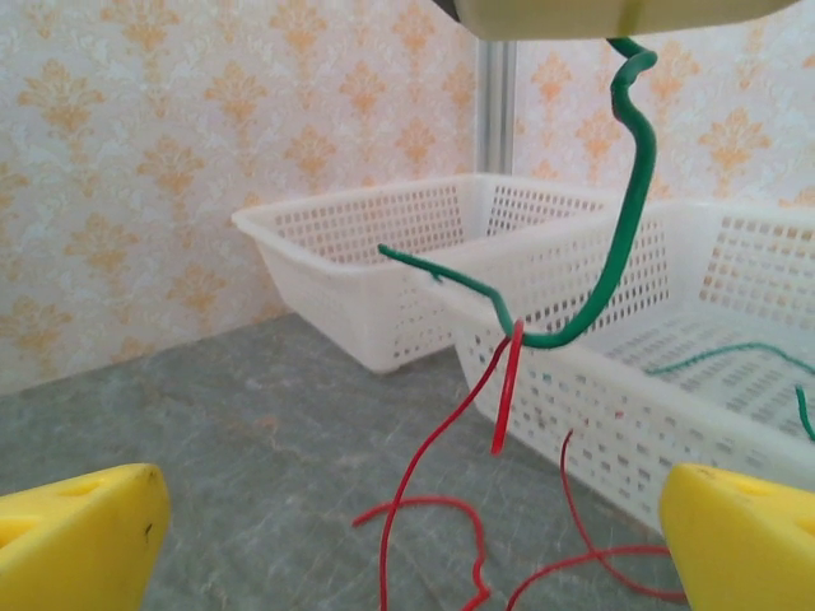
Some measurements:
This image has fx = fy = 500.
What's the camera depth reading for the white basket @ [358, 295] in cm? around 33.7 centimetres
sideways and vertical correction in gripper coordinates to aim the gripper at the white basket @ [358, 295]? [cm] left 3.7 centimetres; down 7.2 centimetres
